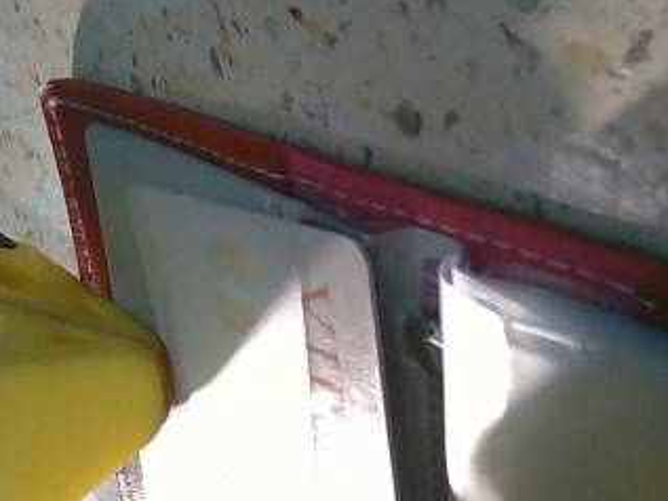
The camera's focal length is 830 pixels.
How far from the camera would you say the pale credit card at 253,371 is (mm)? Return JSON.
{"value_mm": 110}

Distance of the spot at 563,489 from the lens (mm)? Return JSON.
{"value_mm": 76}

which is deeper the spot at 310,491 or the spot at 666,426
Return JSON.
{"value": "spot at 310,491"}

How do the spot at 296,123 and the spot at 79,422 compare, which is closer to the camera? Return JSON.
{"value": "spot at 296,123"}

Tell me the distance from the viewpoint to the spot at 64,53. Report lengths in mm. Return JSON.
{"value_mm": 129}

